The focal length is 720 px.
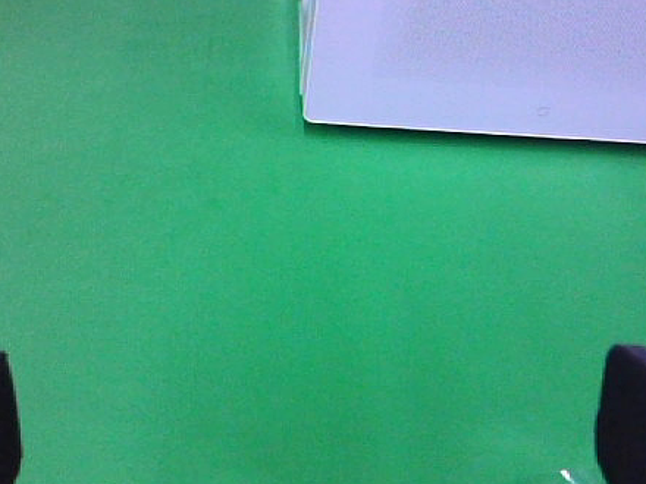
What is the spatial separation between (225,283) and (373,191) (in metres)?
0.120

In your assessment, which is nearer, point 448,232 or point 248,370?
point 248,370

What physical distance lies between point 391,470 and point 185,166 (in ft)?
0.785

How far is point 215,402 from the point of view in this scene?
38.0 cm

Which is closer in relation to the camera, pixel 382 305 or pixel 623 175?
pixel 382 305

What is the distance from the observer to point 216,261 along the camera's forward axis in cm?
43.6

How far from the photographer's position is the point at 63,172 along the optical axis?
476 millimetres

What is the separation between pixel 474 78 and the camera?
1.541 feet

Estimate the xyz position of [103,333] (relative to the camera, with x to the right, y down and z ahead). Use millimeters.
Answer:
(-121, 50, 402)

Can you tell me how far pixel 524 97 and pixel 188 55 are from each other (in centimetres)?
25.6

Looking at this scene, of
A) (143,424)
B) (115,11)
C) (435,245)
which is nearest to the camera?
(143,424)

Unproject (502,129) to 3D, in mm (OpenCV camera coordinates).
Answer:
(125, -78, 503)

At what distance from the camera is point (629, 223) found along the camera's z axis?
1.552 feet

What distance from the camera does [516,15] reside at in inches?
17.11

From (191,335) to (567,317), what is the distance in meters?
0.215

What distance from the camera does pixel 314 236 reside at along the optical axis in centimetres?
45.2

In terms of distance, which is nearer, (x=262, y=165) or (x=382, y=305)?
(x=382, y=305)

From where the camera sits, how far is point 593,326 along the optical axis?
422 mm

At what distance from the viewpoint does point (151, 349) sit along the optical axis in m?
0.397

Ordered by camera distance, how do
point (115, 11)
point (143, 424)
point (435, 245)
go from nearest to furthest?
point (143, 424)
point (435, 245)
point (115, 11)

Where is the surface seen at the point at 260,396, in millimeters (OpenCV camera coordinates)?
(-33, 81, 383)

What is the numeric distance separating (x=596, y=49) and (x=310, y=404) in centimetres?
28.0

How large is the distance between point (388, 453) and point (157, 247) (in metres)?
0.184
